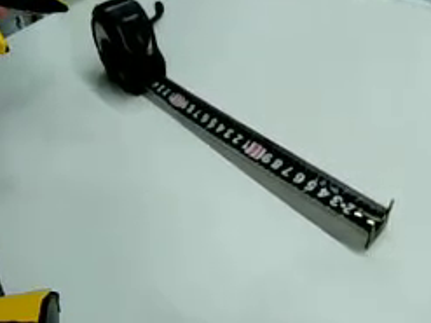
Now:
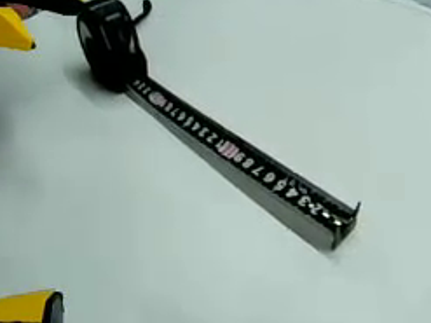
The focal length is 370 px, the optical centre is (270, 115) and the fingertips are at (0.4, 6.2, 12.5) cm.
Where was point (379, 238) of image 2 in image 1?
[410, 236]
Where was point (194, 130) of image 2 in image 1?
[219, 131]
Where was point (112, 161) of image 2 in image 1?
[134, 163]
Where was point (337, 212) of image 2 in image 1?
[370, 211]
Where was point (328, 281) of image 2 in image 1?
[354, 281]
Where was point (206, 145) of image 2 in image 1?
[232, 147]
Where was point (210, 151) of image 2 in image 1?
[236, 152]
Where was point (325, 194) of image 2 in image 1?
[357, 194]
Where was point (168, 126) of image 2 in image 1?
[191, 128]
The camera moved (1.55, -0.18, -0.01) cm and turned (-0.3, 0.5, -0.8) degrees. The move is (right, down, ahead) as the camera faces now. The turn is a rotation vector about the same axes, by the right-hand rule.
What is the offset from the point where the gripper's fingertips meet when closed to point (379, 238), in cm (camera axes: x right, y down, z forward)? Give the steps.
Match in image 1: (410, 236)
Lens distortion: too large to triangulate
Estimated depth ≈ 20.8 cm
Right of the camera ≈ 6.6 cm
Down from the camera ≈ 7.4 cm
Offset = (right, down, depth) - fingertips = (6.6, 7.4, 20.8) - (0.4, 6.2, 12.5) = (6.2, 1.2, 8.3) cm
Is that point where the fingertips would close? no
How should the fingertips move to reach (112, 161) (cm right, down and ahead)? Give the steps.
Match in image 1: (134, 163)
Lens distortion: too large to triangulate
Estimated depth ≈ 26.5 cm
Right of the camera ≈ -12.2 cm
Down from the camera ≈ 3.6 cm
Offset = (right, down, depth) - fingertips = (-12.2, 3.6, 26.5) - (0.4, 6.2, 12.5) = (-12.6, -2.6, 14.0) cm
Is that point where the fingertips would close? no
